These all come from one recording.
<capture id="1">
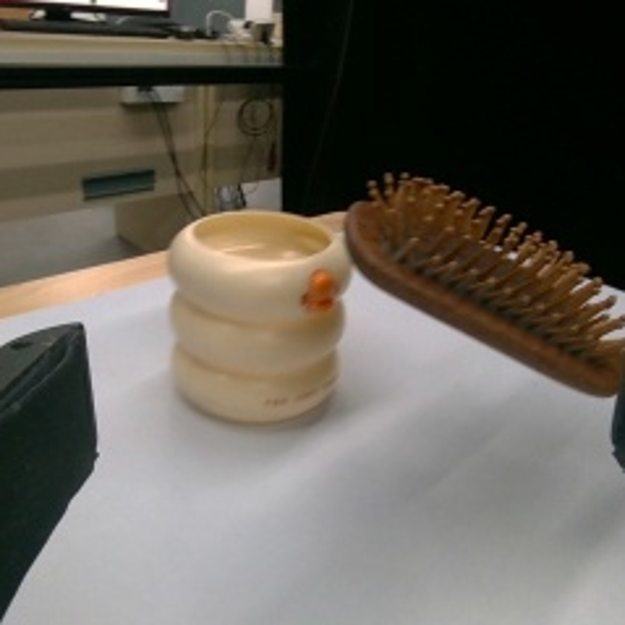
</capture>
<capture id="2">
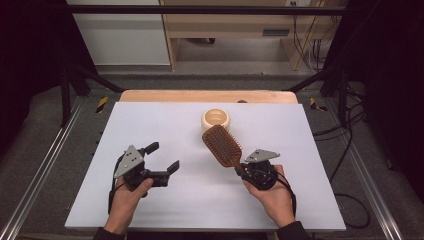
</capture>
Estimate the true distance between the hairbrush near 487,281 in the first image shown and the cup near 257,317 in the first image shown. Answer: about 11.7 cm
